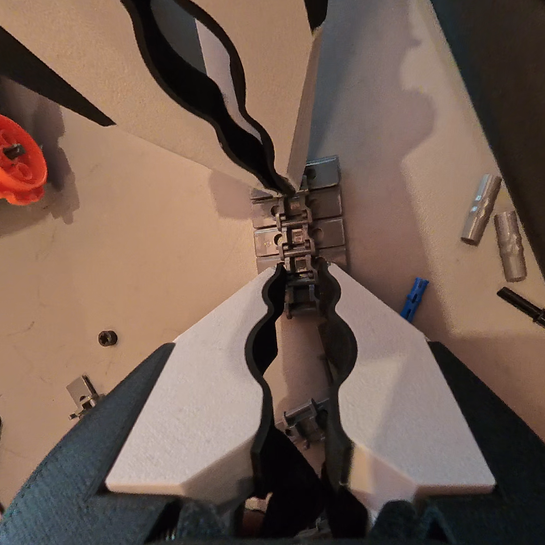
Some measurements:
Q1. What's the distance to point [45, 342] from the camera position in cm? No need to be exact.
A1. 20

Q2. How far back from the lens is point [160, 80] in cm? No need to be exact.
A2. 10

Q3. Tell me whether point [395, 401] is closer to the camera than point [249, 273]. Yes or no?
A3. Yes.

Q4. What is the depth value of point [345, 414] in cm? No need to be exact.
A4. 7

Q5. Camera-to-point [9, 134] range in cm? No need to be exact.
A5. 18

